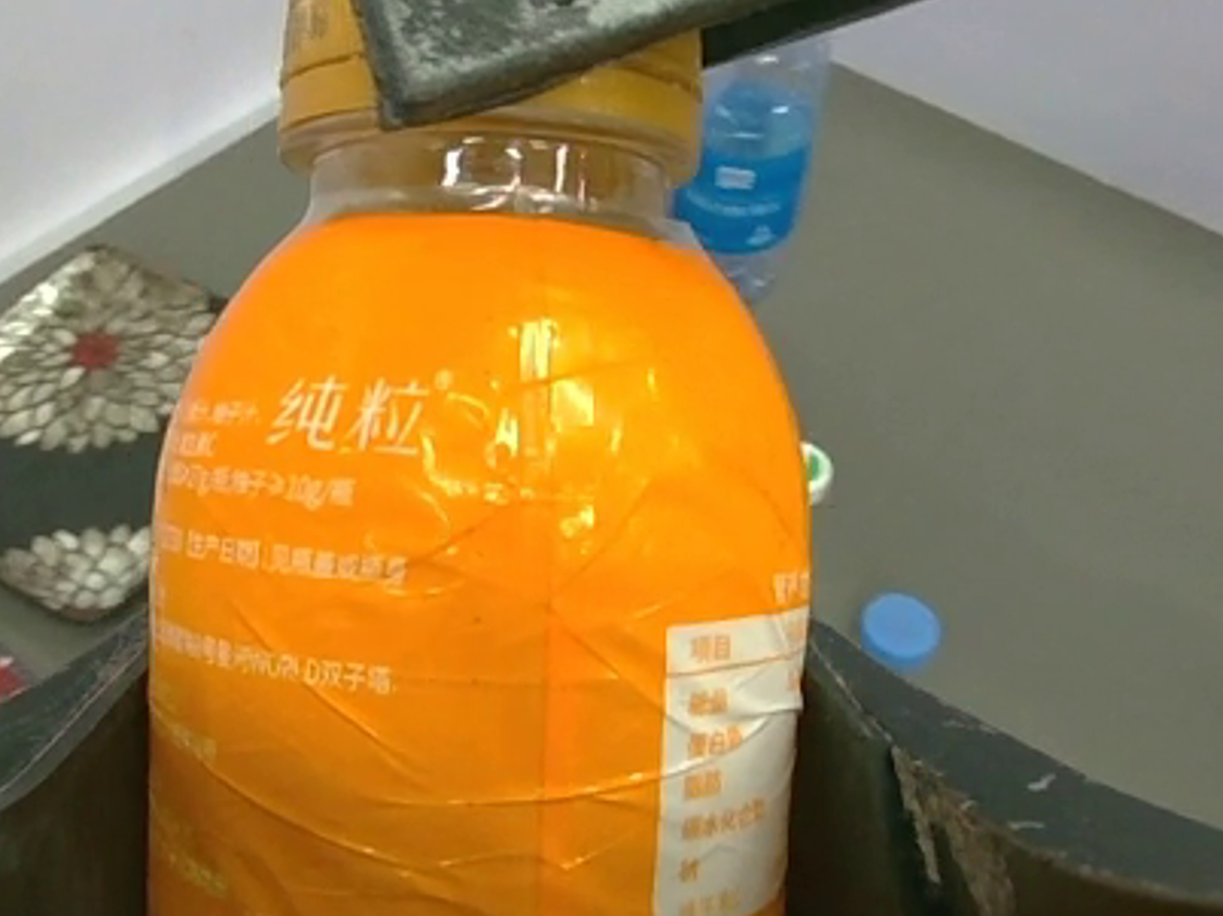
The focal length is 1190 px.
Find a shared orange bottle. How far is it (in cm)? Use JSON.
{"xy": [485, 579], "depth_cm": 8.7}
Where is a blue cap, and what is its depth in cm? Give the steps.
Location: (895, 625)
Endpoints: (862, 632), (941, 632)
Size in pixels = 941 - 862 = 79 px
Actual size ≈ 3.5 cm
Distance = focal length × actual size / size in pixels = 1190 × 3.5 / 79 = 52.7 cm
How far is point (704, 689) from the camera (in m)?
0.09
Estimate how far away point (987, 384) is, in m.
0.62
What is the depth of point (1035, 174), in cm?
71.8
